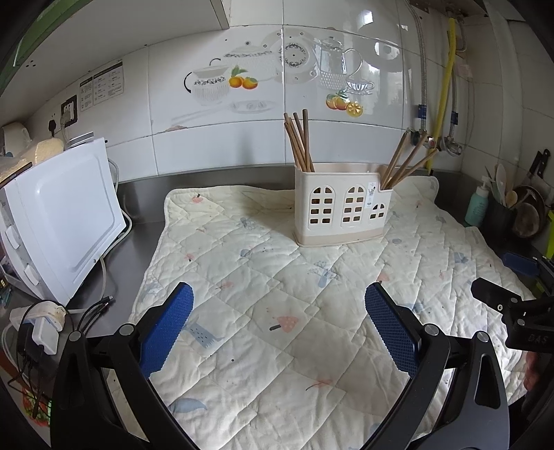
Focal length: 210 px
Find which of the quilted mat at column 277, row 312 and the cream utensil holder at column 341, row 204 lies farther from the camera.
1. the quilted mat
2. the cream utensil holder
2. the cream utensil holder

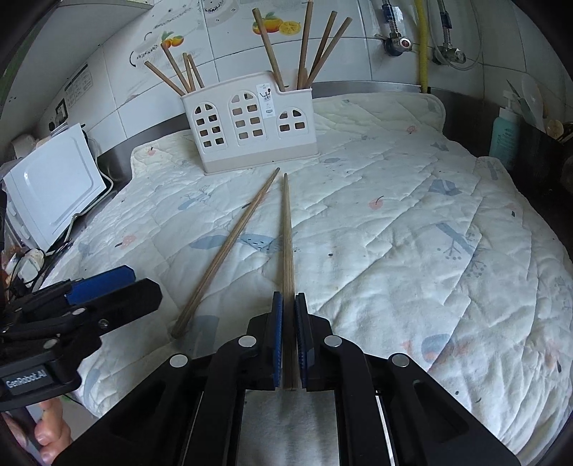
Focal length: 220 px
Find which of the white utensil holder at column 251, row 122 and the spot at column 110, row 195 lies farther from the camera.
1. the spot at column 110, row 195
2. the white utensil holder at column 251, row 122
1. the spot at column 110, row 195

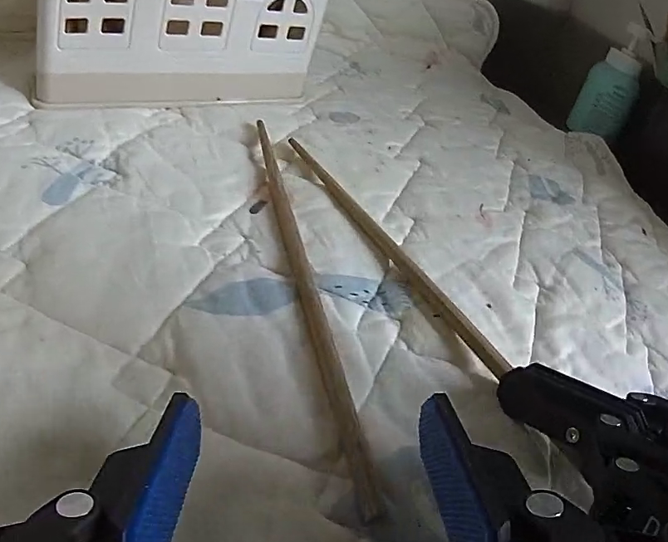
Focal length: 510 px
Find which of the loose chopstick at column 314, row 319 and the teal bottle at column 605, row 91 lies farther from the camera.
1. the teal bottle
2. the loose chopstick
1. the teal bottle

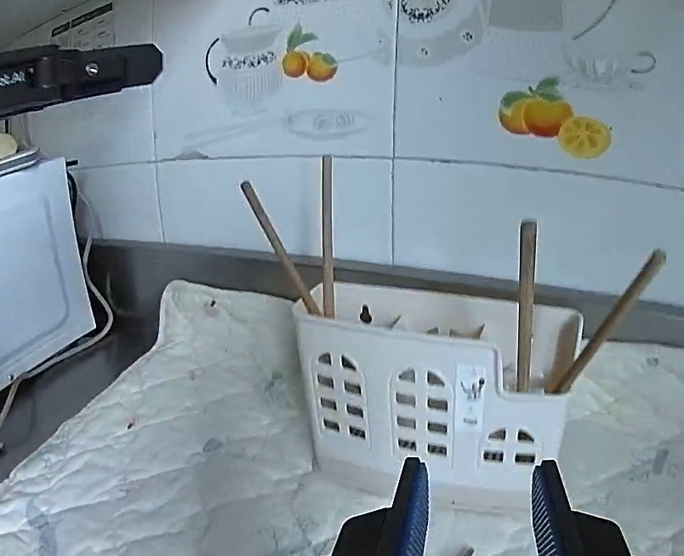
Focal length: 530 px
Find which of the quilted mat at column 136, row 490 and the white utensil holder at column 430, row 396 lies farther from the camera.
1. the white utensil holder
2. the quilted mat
2. the quilted mat

